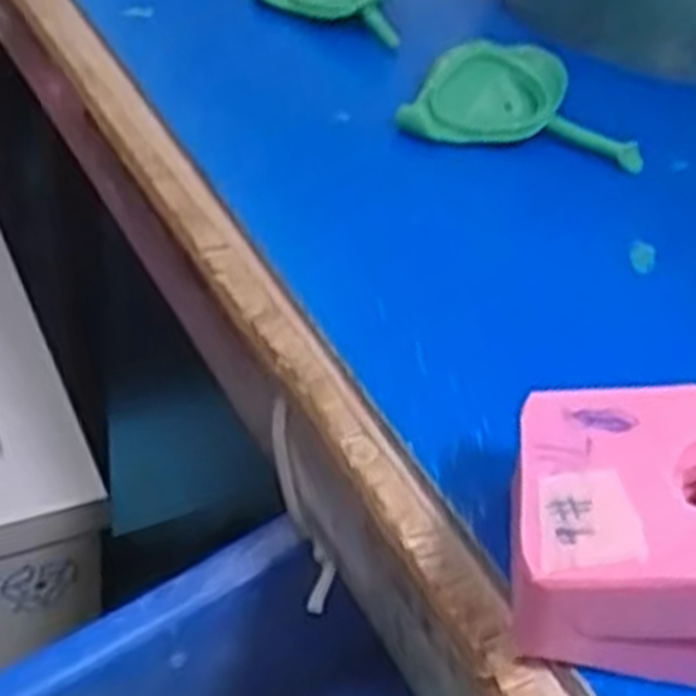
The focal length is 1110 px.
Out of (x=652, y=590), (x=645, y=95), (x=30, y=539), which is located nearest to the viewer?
(x=652, y=590)

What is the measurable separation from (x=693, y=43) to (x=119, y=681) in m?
0.277

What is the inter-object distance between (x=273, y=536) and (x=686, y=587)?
5.30 inches

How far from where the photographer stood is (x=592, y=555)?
19.4 centimetres

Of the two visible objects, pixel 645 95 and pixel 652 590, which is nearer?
pixel 652 590

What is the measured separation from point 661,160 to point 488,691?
7.68 inches

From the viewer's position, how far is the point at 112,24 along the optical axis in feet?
1.247

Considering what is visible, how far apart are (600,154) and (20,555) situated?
261 mm

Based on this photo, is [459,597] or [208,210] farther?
[208,210]

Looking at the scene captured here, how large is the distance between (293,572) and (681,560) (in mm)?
135

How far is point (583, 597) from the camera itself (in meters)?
0.193

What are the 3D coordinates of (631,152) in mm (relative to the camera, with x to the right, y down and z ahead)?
(86, -59, 342)

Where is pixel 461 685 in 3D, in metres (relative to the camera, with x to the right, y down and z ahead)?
(0.024, 0.072, 0.236)

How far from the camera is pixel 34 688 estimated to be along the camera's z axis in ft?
0.912

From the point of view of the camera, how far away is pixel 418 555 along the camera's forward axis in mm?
231

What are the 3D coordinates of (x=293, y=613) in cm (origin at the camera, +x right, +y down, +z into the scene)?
(-1.6, 7.5, 31.4)

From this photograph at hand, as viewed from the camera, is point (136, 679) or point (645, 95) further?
point (645, 95)

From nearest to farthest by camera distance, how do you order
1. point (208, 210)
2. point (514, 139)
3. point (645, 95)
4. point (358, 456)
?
point (358, 456) → point (208, 210) → point (514, 139) → point (645, 95)

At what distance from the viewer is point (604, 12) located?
1.260 ft

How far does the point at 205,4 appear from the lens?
1.296 feet

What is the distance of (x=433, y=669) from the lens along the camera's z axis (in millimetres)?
242

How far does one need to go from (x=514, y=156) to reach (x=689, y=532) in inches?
6.69

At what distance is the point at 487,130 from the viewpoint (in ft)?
1.126
